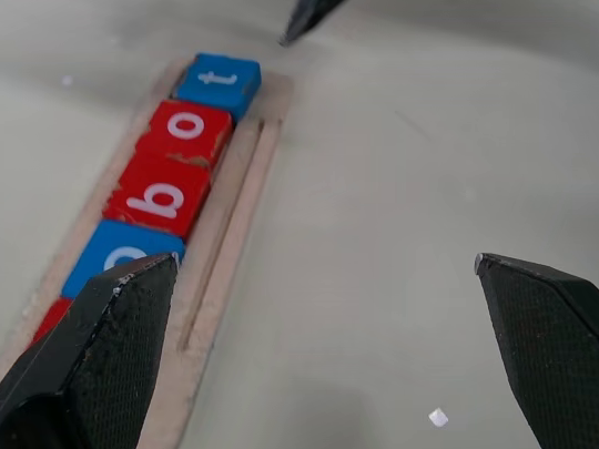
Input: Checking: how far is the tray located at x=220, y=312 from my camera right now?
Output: 5.3 inches
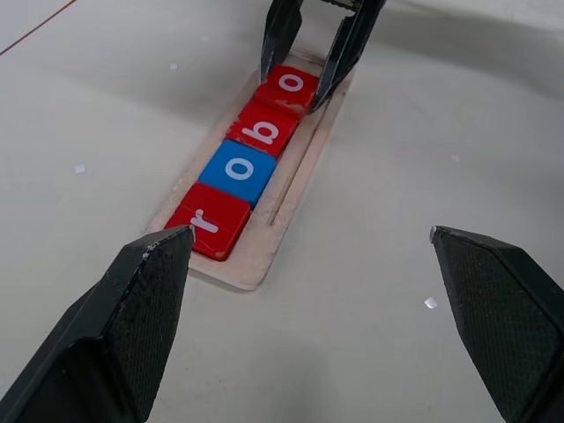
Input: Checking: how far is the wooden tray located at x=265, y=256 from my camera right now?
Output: 6.0 inches
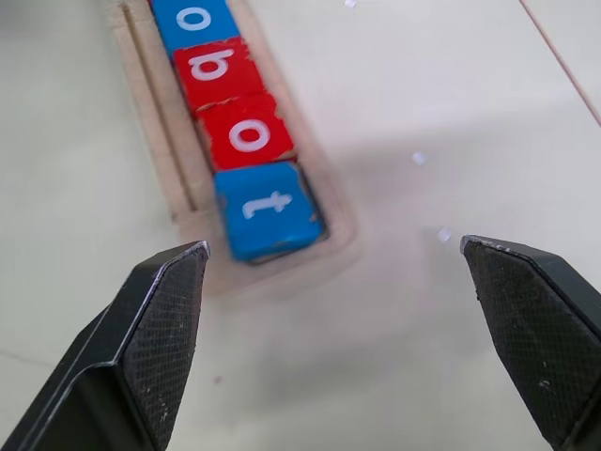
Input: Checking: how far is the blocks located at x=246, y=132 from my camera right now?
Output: 5.6 inches
